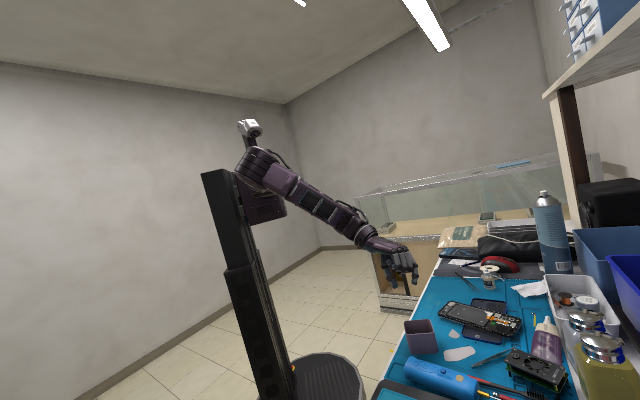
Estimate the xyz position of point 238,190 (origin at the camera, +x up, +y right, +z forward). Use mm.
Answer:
(39, -330, 977)

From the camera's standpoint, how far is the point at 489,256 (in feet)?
2.639

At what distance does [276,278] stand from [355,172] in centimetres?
189.0

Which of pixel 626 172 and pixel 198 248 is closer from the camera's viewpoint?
pixel 626 172

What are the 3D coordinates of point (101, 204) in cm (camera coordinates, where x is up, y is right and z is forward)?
(-3.8, -186.7, 205.8)

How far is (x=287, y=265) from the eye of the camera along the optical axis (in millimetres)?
3569

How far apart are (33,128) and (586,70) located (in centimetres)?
308.7

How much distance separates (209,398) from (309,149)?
10.651 feet

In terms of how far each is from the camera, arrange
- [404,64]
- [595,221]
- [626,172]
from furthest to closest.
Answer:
1. [404,64]
2. [626,172]
3. [595,221]

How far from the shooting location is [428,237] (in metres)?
1.668

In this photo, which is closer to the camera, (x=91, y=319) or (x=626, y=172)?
(x=626, y=172)

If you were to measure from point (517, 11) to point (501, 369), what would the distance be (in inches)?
122.71

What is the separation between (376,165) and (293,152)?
4.794ft

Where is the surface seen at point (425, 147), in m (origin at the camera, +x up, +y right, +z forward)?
(0.639, 1.284, 2.933)

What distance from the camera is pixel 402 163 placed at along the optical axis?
3.133 meters

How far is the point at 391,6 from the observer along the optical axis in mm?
2263

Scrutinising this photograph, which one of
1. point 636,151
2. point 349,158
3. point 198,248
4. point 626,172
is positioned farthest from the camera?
point 349,158

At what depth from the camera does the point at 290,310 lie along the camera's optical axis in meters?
2.424

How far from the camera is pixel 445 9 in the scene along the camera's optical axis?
253.4 cm

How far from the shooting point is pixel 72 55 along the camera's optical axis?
187.0 cm

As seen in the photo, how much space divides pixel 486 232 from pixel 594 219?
0.338m

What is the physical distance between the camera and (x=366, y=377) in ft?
4.622
